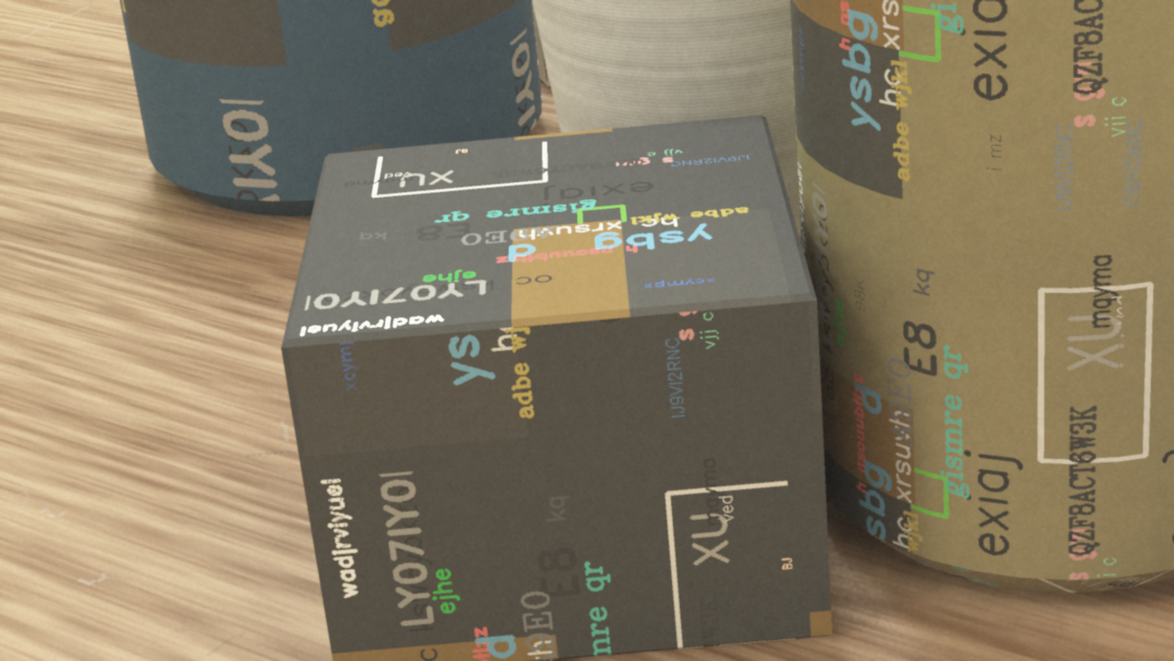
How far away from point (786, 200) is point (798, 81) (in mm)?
17

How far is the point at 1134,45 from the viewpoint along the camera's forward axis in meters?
0.264

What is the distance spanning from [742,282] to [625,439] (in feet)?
0.084

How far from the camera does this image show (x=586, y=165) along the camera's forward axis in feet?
1.063

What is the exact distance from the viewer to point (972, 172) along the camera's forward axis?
0.276m

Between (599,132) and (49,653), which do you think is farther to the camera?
(599,132)

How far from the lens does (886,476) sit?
305 mm

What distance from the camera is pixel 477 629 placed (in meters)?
0.298

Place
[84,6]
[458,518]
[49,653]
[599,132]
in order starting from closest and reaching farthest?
[458,518] → [49,653] → [599,132] → [84,6]

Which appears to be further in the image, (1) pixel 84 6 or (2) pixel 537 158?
(1) pixel 84 6

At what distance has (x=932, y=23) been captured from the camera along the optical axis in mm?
270

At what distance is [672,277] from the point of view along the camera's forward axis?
0.938 ft

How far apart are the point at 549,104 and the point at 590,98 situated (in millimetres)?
137

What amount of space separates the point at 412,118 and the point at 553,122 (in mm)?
56

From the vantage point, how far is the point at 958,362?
0.947ft

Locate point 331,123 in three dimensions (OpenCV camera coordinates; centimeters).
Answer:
(-5.1, -4.1, 43.8)

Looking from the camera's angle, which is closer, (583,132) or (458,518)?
(458,518)

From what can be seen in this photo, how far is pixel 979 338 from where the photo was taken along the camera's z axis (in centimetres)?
28.5

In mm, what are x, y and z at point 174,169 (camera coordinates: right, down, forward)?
(-86, -34, 459)

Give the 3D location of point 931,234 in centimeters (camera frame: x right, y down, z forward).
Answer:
(4.4, -1.2, 28.3)

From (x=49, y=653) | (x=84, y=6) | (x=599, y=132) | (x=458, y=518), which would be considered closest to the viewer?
(x=458, y=518)

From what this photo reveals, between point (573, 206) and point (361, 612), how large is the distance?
0.210 ft
